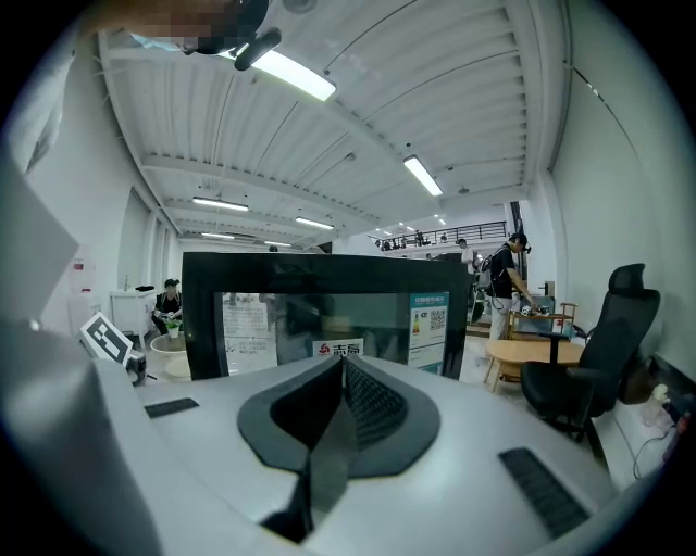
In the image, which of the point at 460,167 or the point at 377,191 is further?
the point at 377,191

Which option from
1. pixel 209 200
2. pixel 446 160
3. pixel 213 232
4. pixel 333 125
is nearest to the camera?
pixel 333 125

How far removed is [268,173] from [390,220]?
3.251 metres

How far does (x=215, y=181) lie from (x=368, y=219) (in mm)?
3743

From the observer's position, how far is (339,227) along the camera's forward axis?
4.835 m

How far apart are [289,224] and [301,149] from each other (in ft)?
9.400

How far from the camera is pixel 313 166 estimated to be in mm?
2411

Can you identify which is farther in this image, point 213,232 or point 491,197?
point 213,232

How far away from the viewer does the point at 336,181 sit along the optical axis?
9.487 ft

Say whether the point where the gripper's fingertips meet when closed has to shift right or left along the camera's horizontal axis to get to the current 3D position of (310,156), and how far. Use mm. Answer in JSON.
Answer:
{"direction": "left", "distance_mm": 590}

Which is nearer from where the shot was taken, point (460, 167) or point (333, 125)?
point (333, 125)

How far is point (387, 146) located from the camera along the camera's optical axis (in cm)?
185.0

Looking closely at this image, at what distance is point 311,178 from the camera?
275.0cm

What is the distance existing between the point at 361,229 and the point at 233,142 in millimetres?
3777

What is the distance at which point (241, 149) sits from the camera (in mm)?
1782

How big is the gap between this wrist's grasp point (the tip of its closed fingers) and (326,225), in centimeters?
455.5

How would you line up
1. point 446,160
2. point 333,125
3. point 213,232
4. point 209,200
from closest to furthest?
point 333,125 < point 446,160 < point 209,200 < point 213,232

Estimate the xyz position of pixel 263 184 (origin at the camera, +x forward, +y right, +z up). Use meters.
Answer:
(2.571, -1.564, 1.658)

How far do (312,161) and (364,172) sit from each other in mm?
908

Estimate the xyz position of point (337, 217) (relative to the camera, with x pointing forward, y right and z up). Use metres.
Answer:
(4.503, -0.330, 1.621)

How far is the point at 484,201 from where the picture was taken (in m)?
2.708

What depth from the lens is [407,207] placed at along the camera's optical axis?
3866 millimetres

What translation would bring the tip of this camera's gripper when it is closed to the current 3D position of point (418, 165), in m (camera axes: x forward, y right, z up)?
(1.754, 0.929, 1.516)

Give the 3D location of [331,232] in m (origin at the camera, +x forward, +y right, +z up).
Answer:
(5.072, -0.575, 1.322)

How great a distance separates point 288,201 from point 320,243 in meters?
2.039

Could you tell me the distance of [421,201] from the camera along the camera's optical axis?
11.410 feet
